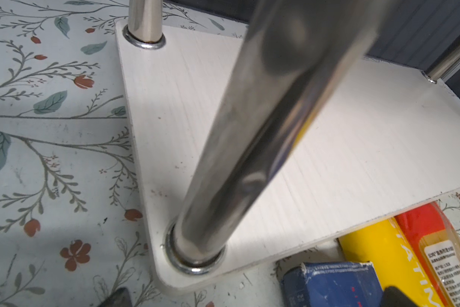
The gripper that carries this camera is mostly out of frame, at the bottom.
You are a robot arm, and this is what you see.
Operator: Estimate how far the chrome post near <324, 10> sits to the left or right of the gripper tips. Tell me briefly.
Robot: From here, 0.011 metres to the right.
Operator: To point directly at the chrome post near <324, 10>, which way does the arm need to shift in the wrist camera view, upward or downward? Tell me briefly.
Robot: Shift up.
